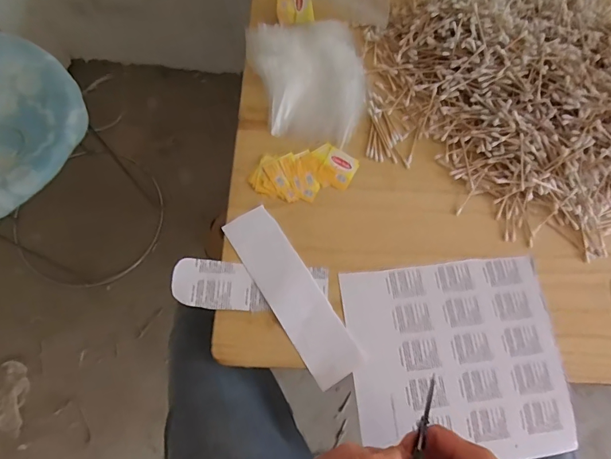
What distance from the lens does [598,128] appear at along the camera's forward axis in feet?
1.644

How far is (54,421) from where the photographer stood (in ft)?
2.769

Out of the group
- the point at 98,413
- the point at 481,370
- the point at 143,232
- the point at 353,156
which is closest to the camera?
the point at 481,370

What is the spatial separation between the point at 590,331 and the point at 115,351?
859 mm

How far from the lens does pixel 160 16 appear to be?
96.6 centimetres

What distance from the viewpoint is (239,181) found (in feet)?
1.685

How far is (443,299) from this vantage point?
1.589 feet

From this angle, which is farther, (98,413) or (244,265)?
(98,413)

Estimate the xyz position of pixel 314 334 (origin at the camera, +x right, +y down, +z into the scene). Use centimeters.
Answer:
(1.0, 11.6, 46.4)

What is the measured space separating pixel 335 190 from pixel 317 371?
214 millimetres

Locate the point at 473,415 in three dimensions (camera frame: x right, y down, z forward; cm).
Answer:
(18.1, 19.9, 45.1)

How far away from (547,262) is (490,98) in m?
0.218

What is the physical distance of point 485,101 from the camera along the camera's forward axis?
0.533 metres

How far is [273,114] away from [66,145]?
320mm

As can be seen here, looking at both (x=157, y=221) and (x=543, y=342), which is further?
(x=157, y=221)

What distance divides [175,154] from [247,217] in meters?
0.671

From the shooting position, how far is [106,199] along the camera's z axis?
0.941 meters

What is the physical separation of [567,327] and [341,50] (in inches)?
16.98

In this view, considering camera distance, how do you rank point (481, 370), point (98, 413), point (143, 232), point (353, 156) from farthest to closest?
point (143, 232) > point (98, 413) > point (353, 156) > point (481, 370)

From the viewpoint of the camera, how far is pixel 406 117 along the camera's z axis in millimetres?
556

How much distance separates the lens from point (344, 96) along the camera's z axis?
0.538 meters

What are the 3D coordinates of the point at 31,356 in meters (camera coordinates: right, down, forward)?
(-0.567, 0.263, 0.871)
